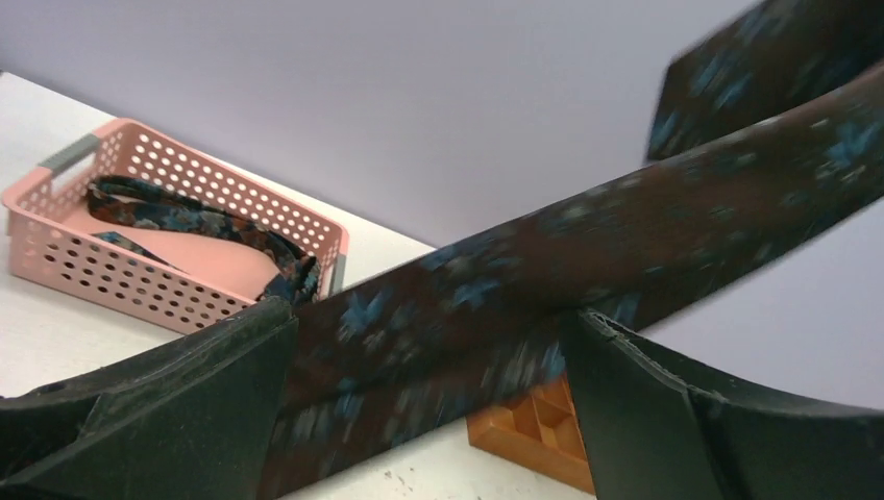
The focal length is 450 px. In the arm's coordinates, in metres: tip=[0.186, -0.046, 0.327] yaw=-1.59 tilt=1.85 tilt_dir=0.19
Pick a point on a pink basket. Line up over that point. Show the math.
Pink basket: pixel (59, 257)
Spot straight below the gripper: (423, 306)
Error right in the image ≈ -0.206 m
Error up in the image ≈ 0.206 m
Image right, in the arm's axes = (cos(yaw), sin(yaw)) = (cos(-1.59), sin(-1.59)) = (-0.019, -1.000)
Image up, in the arm's axes = (-sin(yaw), cos(yaw)) = (1.000, -0.019)
Move = error right × image right + error up × image up = -0.206 × (-0.019, -1.000) + 0.206 × (1.000, -0.019) = (0.210, 0.202) m
Target = tip + move = (0.186, -0.046) + (0.210, 0.202) = (0.396, 0.156) m
Distance to move = √(0.210² + 0.202²) = 0.291 m
Lined up already (within 0.02 m)? 0.291 ≥ 0.02, so no
